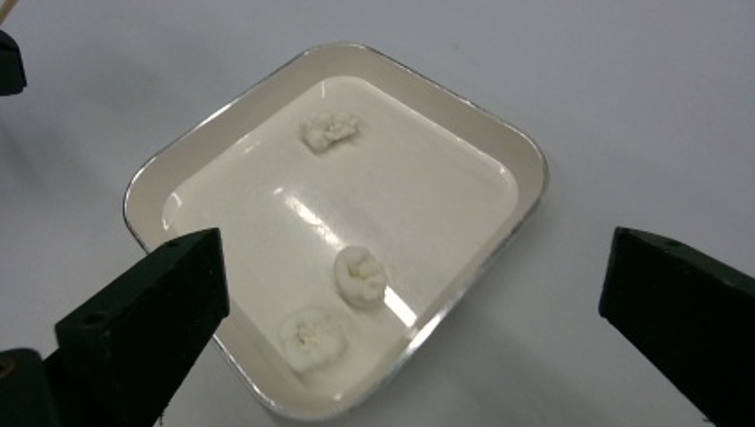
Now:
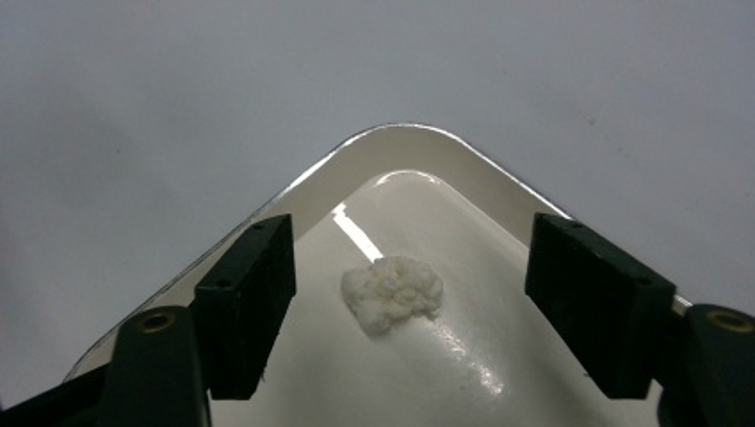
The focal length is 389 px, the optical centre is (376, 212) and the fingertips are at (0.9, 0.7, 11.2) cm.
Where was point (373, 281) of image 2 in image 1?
[316, 120]
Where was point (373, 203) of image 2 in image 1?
[320, 94]
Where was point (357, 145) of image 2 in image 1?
[310, 56]
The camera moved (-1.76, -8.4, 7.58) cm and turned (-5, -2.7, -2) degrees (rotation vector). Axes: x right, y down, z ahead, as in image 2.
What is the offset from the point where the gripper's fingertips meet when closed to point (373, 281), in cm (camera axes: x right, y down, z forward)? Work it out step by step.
In image 1: (316, 120)
Lens distortion: small
Without the rotation = (316, 120) rotated by (5, 2.7, 2) degrees = (337, 82)
Shift in y = 82 - 281 = -199 px
Pixels from centre = 82 - 212 = -130 px
Depth = (focal length · move down - pixels from centre · move ahead) / shift = (389 · (-8.4) - (-130) · 7.58) / (-199) = (-3267.6 - (-985.4)) / (-199) = -2282.2 / (-199) = 11.5 cm
Right of the camera = (x - centre x) · depth / focal length = (373 - 376) · 11.5 / 389 = -0.1 cm
Down from the camera = (y - centre y) · depth / focal length = (281 - 212) · 11.5 / 389 = 2.0 cm
Offset = (right, down, depth) - fingertips = (-0.1, 2.0, 11.5) - (0.9, 0.7, 11.2) = (-1.0, 1.3, 0.3) cm
Would closing now pinch that exact spot? maybe
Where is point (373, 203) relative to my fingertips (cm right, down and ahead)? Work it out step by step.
In image 1: (320, 94)
Lens distortion: small
Without the rotation = (320, 94) rotated by (5, 2.7, 2) degrees = (342, 55)
Shift in y = 55 - 203 = -148 px
Pixels from centre = 55 - 212 = -157 px
Depth = (focal length · move down - pixels from centre · move ahead) / shift = (389 · (-8.4) - (-157) · 7.58) / (-148) = (-3267.6 - (-1190.06)) / (-148) = -2077.54 / (-148) = 14.0 cm
Right of the camera = (x - centre x) · depth / focal length = (373 - 376) · 14.0 / 389 = -0.1 cm
Down from the camera = (y - centre y) · depth / focal length = (203 - 212) · 14.0 / 389 = -0.3 cm
Offset = (right, down, depth) - fingertips = (-0.1, -0.3, 14.0) - (0.9, 0.7, 11.2) = (-1.0, -1.0, 2.8) cm
Would closing now pinch that exact spot? no
